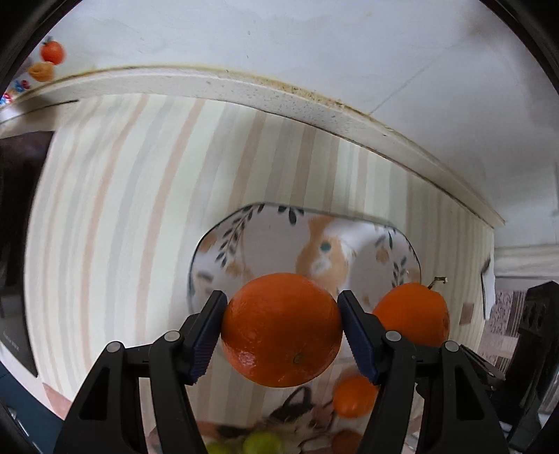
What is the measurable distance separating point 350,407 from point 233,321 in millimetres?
211

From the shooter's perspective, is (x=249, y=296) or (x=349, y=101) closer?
(x=249, y=296)

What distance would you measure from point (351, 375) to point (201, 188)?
0.301 metres

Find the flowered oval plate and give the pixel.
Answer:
[245, 251]

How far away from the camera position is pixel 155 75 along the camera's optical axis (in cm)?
16.5

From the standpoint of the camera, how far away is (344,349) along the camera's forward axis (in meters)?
0.238

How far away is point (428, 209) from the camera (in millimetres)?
295

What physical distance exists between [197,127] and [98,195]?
0.468ft

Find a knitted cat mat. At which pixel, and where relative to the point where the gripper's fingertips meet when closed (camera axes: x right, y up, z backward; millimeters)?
[297,419], offset (23, -215, -85)

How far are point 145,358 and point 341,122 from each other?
28.6cm

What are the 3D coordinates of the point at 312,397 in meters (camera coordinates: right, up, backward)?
(0.043, -0.211, -0.223)

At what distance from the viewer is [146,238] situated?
0.630ft

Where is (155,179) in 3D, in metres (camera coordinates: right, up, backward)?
(-0.135, 0.063, -0.198)

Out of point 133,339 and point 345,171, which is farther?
point 345,171

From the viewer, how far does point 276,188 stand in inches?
9.10

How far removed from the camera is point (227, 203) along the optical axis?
21.7cm

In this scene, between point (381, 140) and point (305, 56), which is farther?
point (381, 140)

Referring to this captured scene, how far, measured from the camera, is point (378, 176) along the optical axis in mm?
269

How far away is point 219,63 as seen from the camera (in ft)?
0.557
